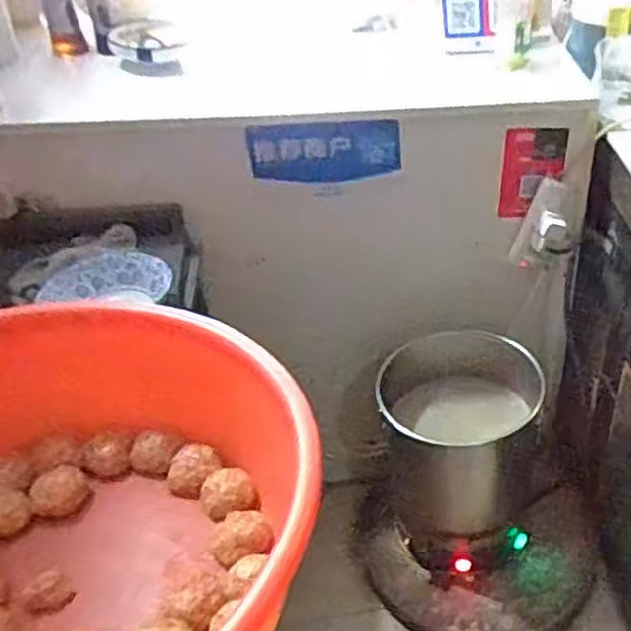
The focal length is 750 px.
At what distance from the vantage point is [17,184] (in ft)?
4.756

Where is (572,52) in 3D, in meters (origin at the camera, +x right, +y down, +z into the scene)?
(0.523, -0.528, 1.488)

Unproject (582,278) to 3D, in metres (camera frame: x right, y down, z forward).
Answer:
(0.556, -0.078, 1.491)

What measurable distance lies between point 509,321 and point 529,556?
0.522m

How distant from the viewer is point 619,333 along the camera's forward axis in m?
1.395

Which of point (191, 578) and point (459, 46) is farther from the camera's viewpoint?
point (459, 46)

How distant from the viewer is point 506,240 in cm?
150.3

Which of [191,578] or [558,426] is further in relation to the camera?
[558,426]

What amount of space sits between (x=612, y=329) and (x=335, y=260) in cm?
57.0

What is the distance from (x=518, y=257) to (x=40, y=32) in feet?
3.517

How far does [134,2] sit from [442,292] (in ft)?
2.844

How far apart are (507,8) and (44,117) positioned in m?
0.843

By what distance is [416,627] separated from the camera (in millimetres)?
1522

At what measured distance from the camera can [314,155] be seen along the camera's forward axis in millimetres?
1414

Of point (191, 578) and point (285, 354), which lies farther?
point (285, 354)

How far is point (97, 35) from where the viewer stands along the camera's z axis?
1609mm

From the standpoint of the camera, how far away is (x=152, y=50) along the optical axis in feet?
4.981

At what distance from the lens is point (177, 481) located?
985mm

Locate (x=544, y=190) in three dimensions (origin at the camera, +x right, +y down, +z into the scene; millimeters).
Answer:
(444, -241, 1414)

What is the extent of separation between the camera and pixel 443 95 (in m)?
1.624

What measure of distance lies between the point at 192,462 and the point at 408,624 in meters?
0.793
